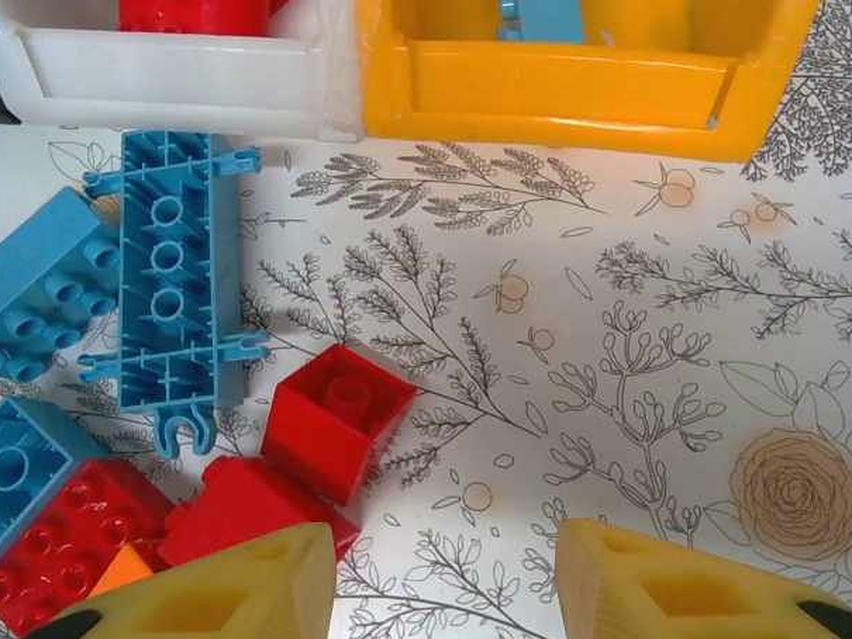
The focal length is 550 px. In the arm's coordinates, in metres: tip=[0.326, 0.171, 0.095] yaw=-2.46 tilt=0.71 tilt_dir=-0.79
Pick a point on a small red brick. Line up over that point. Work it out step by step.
Small red brick: at (337, 420)
Spot straight below the gripper: (465, 521)
Gap right in the image ≈ -0.034 m
Gap up in the image ≈ 0.028 m
Image right, in the arm's axes = (cos(yaw), sin(yaw)) = (cos(-2.46), sin(-2.46)) = (-0.777, -0.630)
Image up, in the arm's axes = (-sin(yaw), cos(yaw)) = (0.630, -0.777)
Move = gap right * image right + gap up * image up = -0.034 * (-0.777, -0.630) + 0.028 * (0.630, -0.777) = (0.044, 0.000) m
New position = tip + move = (0.326, 0.171) + (0.044, 0.000) = (0.370, 0.171) m
Distance to move = sqrt(0.044^2 + 0.000^2) = 0.044 m
Already lined up (within 0.02 m)? 0.044 >= 0.02, so no
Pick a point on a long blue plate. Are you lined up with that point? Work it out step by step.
Long blue plate: at (168, 289)
Spot straight below the gripper: (465, 521)
Gap right in the image ≈ -0.088 m
Gap up in the image ≈ 0.070 m
Image right, in the arm's axes = (cos(yaw), sin(yaw)) = (cos(-2.46), sin(-2.46)) = (-0.777, -0.630)
Image up, in the arm's axes = (-sin(yaw), cos(yaw)) = (0.630, -0.777)
Move = gap right * image right + gap up * image up = -0.088 * (-0.777, -0.630) + 0.070 * (0.630, -0.777) = (0.112, 0.001) m
New position = tip + move = (0.326, 0.171) + (0.112, 0.001) = (0.438, 0.172) m
Distance to move = sqrt(0.112^2 + 0.001^2) = 0.112 m
Lined up (within 0.02 m)? 0.112 >= 0.02, so no
